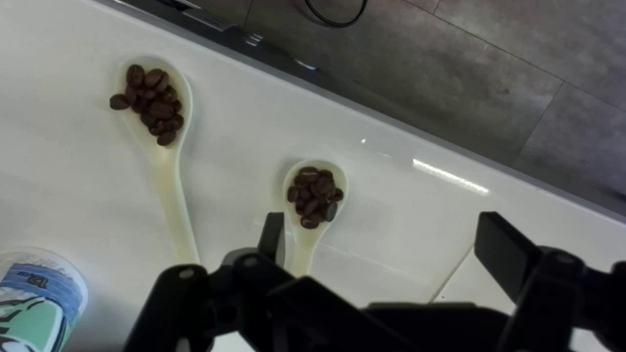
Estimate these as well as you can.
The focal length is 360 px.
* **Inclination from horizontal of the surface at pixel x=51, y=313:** 83 deg
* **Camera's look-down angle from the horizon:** 68 deg
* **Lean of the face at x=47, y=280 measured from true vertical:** 7 deg
